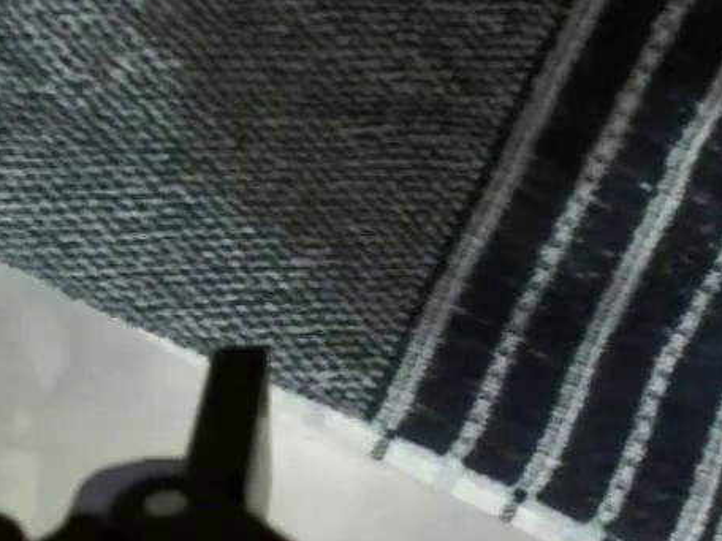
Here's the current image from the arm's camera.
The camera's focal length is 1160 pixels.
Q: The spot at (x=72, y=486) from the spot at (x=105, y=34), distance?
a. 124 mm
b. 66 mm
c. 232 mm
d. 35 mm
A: a
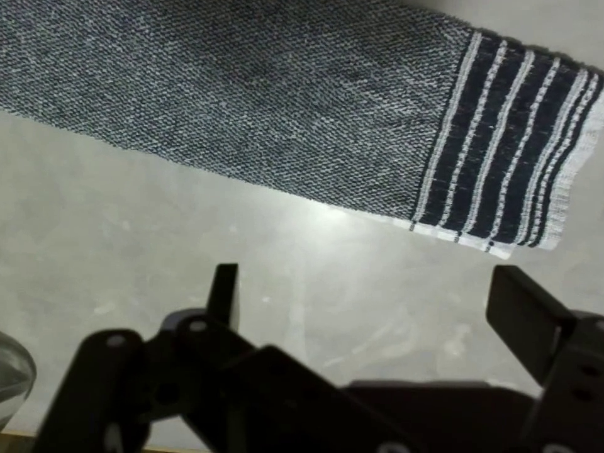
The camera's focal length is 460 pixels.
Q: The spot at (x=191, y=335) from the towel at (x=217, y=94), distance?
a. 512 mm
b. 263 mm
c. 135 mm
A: b
